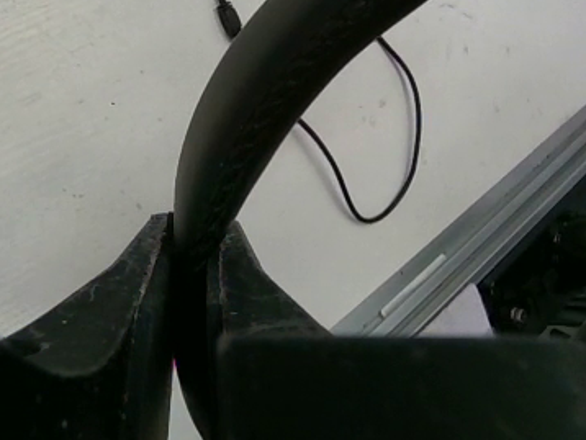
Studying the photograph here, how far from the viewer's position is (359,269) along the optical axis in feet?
1.417

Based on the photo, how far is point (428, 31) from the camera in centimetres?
46.4

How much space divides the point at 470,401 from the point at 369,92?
1.347ft

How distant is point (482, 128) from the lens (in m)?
0.503

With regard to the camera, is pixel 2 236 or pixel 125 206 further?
pixel 125 206

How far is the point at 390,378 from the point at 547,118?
569 mm

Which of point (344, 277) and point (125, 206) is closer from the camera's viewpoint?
point (125, 206)

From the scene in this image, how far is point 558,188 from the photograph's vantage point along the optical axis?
0.559 m

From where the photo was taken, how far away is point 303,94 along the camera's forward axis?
99mm

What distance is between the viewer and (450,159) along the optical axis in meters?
0.483

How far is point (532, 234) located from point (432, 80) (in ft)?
0.512

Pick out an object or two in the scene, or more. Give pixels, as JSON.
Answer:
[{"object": "band", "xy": [274, 58]}]

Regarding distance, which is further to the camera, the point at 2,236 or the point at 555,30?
the point at 555,30

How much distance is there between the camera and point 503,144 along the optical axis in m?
0.521

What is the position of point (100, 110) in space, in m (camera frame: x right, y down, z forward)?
(-0.099, -0.056, 0.320)

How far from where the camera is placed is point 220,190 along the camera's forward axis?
0.341 feet

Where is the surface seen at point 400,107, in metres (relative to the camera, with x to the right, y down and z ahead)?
(0.073, -0.079, 0.450)

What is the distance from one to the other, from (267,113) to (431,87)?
0.391m
